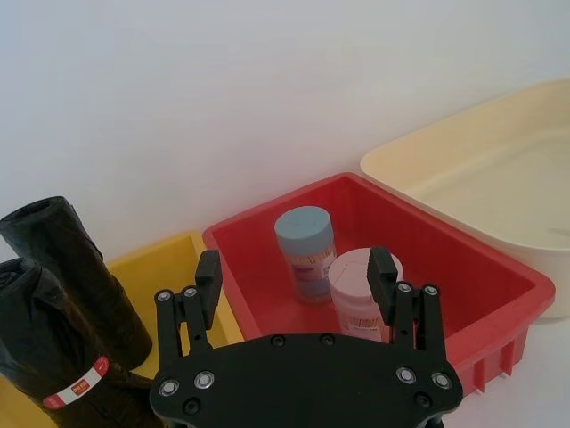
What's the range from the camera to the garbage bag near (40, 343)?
approx. 0.175 m
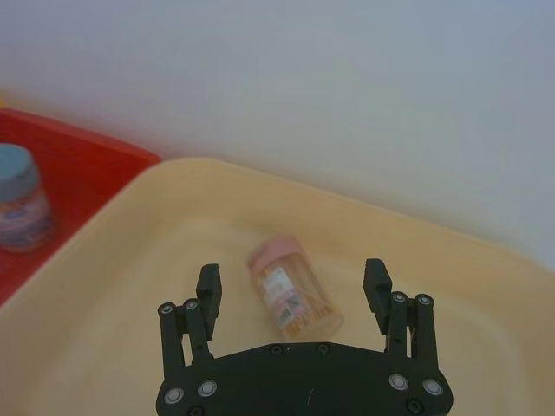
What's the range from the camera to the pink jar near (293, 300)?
approx. 0.250 m
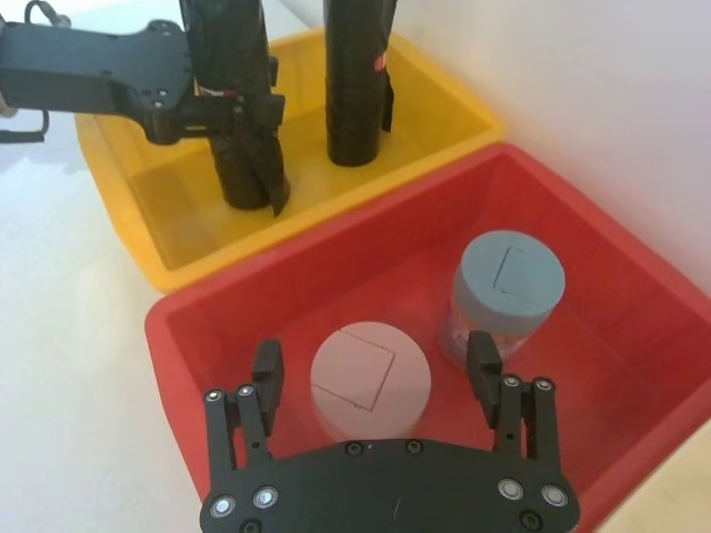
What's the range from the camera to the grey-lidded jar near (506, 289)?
approx. 0.195 m
